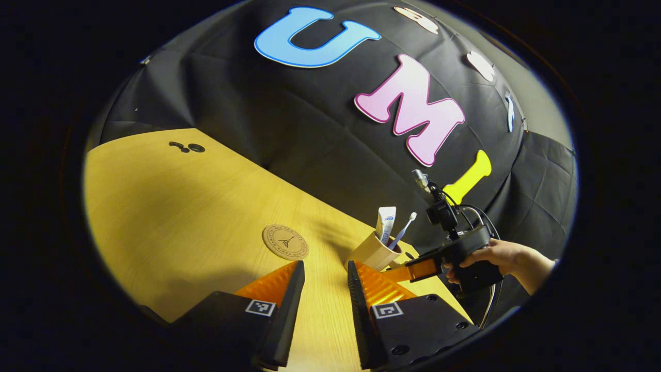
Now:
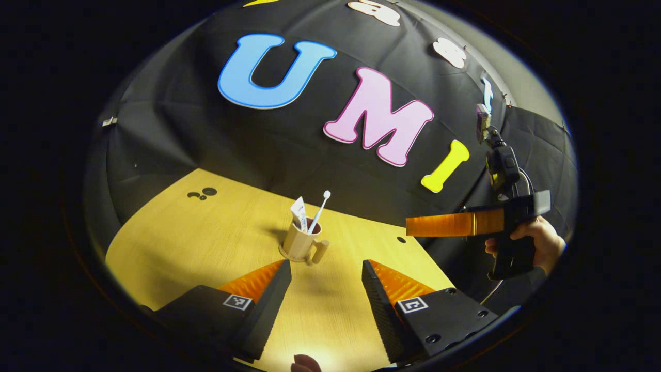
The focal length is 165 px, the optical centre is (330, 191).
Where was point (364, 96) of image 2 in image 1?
[402, 79]
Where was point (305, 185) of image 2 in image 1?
[315, 167]
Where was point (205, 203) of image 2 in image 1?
[187, 156]
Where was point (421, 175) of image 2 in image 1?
[443, 183]
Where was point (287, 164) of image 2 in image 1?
[299, 136]
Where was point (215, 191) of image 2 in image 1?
[202, 149]
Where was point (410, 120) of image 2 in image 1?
[443, 117]
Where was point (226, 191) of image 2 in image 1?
[216, 153]
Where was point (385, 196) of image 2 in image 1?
[403, 201]
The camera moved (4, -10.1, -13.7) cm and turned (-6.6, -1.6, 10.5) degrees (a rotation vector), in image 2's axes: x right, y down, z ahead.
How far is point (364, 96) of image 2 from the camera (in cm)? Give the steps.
Match in image 1: (402, 79)
Lens distortion: too large to triangulate
Depth by eye ≈ 42.8 cm
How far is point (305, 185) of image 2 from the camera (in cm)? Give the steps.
Match in image 1: (315, 167)
Lens distortion: small
Without the rotation = (315, 167) rotated by (6.6, 1.6, -10.5) degrees = (313, 150)
Disparity in y = 150 − 185 = -35 px
Pixels from centre = 150 − 191 = -41 px
Depth = (focal length × move down − pixels from centre × move ahead) / disparity = (165 × (-10.1) − (-41) × (-13.7)) / (-35) = (-1666.5 − 561.7) / (-35) = -2228.2 / (-35) = 63.7 cm
